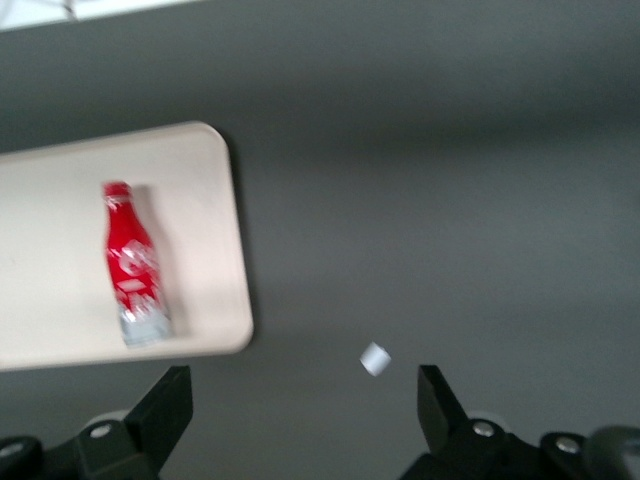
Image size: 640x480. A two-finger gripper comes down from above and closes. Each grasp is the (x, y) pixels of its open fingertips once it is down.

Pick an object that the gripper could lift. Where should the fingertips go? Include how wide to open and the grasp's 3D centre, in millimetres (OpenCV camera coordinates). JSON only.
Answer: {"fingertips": [[101, 249], [168, 234]], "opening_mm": 88, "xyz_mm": [-226, 2, 456]}

